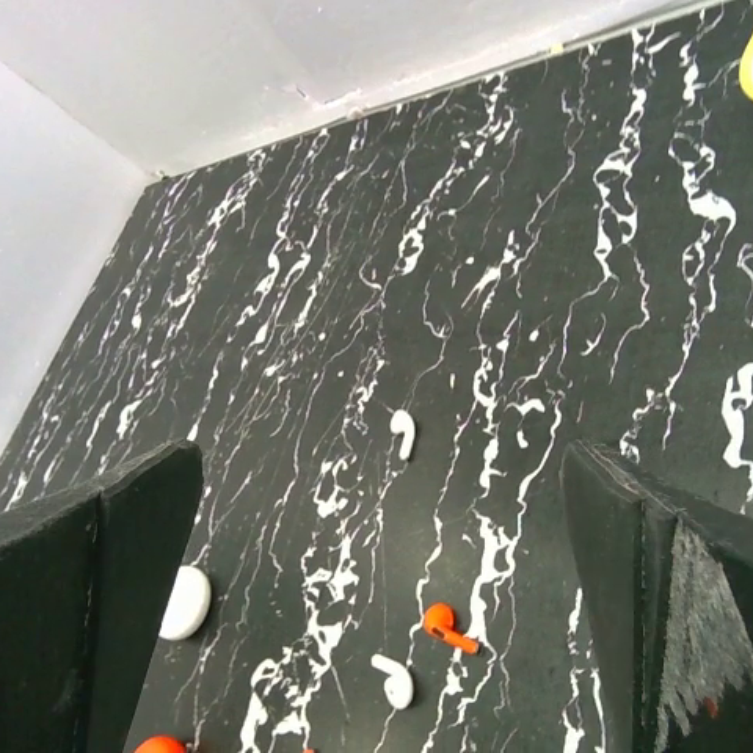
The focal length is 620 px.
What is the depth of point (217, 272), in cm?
64.8
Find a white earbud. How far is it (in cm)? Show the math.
Position in the image: (400, 681)
Endpoints: (384, 656), (407, 706)
Size in pixels = sqrt((407 - 384)**2 + (706 - 656)**2) = 55 px
Real size ~ 2.8 cm
Distance = focal length * real size / size in pixels = 620 * 2.8 / 55 = 31.6 cm
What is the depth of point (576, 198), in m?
0.408
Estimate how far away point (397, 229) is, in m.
0.502
